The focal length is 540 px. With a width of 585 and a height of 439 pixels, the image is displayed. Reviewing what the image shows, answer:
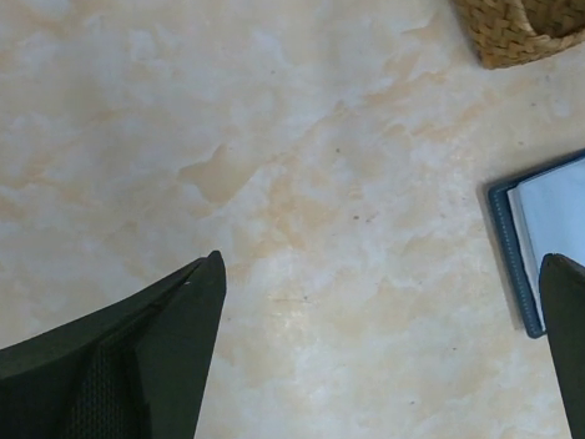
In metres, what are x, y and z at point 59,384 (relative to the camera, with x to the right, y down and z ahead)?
(-0.031, 0.023, 0.080)

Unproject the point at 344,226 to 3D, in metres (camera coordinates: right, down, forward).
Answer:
(0.032, 0.004, 0.321)

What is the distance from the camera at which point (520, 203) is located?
319 millimetres

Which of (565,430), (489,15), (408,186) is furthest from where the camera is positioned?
(565,430)

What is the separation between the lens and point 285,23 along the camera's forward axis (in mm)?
303

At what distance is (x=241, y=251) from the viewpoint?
0.32 metres

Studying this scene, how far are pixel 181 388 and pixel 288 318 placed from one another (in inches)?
8.05

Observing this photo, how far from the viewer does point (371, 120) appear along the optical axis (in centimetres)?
31.4

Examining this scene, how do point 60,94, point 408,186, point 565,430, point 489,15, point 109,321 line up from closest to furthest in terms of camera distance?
point 109,321 < point 489,15 < point 60,94 < point 408,186 < point 565,430

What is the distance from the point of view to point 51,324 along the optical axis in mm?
315

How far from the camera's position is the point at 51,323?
1.034ft

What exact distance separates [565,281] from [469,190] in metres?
0.21

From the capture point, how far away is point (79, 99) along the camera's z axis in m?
0.30

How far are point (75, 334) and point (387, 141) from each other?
0.25 metres

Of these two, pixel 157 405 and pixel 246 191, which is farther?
pixel 246 191

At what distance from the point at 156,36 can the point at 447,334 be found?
244mm

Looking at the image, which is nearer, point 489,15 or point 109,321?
point 109,321

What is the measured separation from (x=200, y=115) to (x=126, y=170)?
0.05 m

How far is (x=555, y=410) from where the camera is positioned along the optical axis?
0.35 m

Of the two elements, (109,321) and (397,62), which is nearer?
(109,321)

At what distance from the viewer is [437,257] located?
0.33 meters

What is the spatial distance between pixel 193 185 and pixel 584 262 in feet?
0.81

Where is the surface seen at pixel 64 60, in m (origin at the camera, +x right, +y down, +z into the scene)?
(-0.117, -0.083, 0.298)
